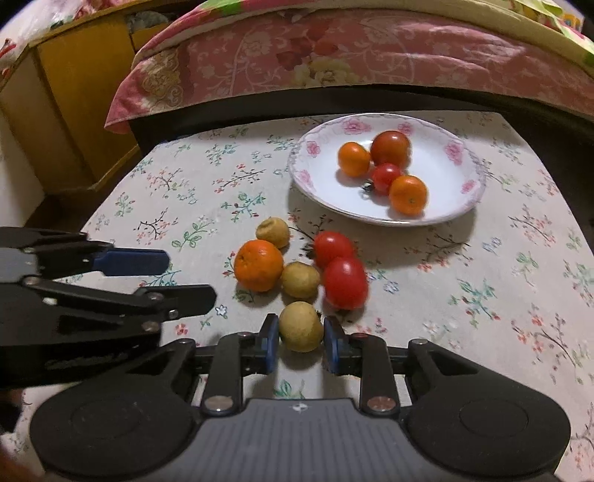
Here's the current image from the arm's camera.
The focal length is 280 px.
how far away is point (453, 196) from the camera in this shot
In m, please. Approximately 0.215 m
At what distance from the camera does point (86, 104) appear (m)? Approximately 0.522 m
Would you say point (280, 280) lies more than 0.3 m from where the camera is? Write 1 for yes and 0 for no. 0
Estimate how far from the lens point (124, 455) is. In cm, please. Approximately 3.4 cm
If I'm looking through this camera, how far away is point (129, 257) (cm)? Approximately 15.2 cm
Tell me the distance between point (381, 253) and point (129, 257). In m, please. Approximately 0.179 m
